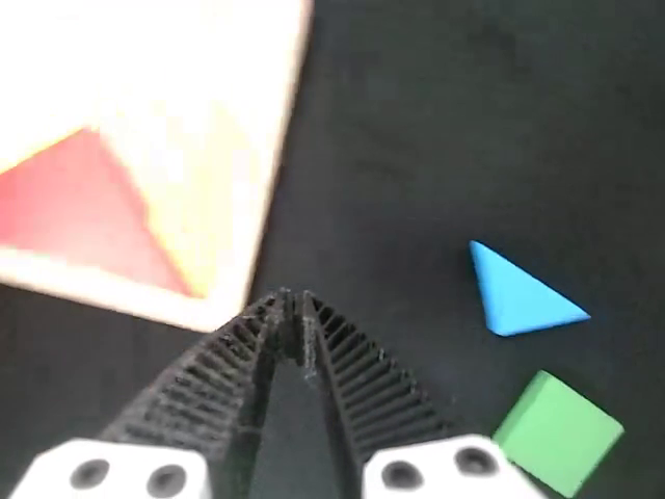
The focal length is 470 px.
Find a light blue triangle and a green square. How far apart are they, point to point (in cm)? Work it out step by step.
Light blue triangle: pixel (520, 296), depth ≈ 17.3 cm
Green square: pixel (556, 431), depth ≈ 17.9 cm
Gap in the image plane ≈ 5.4 cm
Depth gap = 17.9 - 17.3 = 0.6 cm
Distance = sqrt(gap in the image plane^2 + depth gap^2) = sqrt(5.4^2 + 0.6^2) = 5.4 cm
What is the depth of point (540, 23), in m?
0.17
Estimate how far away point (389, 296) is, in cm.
17.9
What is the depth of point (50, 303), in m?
0.17
